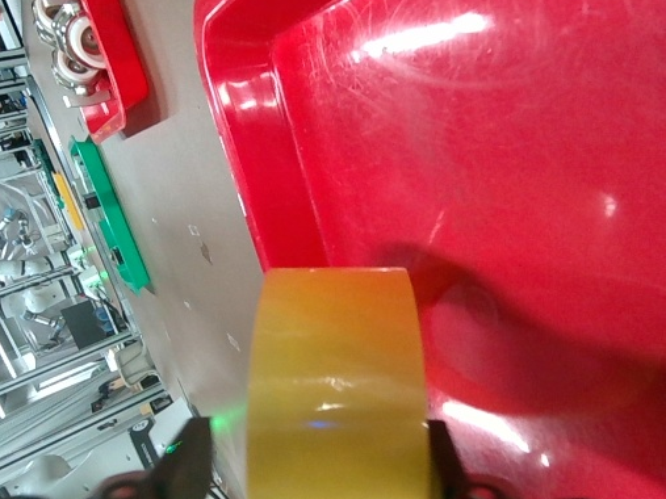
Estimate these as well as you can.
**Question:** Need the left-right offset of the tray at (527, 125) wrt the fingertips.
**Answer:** Roughly 57 mm right.

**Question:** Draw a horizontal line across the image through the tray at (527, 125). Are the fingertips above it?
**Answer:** No.

